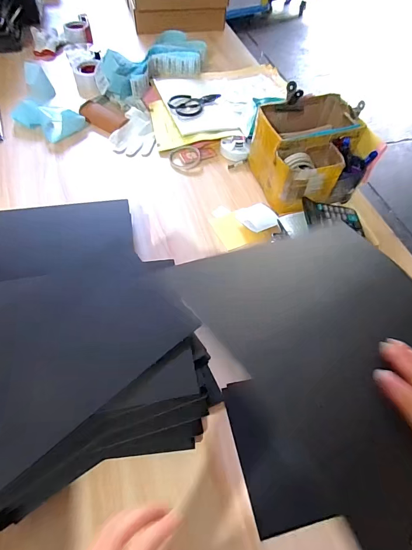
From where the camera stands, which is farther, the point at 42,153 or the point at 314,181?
the point at 42,153

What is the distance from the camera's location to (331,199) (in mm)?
785

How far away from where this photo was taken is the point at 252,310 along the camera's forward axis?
0.610 meters

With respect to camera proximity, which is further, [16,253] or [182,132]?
[182,132]

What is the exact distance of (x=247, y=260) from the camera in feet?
2.024

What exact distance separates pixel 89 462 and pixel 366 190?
2234mm

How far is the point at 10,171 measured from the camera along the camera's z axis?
855 millimetres

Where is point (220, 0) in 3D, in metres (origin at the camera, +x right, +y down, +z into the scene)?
(0.058, -1.065, 1.295)

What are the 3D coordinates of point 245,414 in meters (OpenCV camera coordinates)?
(0.066, 0.229, 0.548)

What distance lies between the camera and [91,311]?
0.519 m

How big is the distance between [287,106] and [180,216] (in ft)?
1.263

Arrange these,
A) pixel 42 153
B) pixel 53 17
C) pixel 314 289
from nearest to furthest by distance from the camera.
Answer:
pixel 314 289
pixel 42 153
pixel 53 17

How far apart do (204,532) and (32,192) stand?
2.559 feet

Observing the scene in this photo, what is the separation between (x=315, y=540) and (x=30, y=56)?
1.555m

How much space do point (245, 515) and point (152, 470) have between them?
14.8cm

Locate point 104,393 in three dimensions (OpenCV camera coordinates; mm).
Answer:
(-148, 172, 484)

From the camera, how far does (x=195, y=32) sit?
136.4 centimetres

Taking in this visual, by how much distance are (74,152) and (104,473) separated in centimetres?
77.6

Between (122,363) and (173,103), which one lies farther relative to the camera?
(173,103)

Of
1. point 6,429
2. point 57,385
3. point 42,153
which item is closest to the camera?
point 6,429

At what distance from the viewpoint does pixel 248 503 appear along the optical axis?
48.3 centimetres

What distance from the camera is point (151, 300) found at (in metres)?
0.568

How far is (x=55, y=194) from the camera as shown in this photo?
82.1 cm
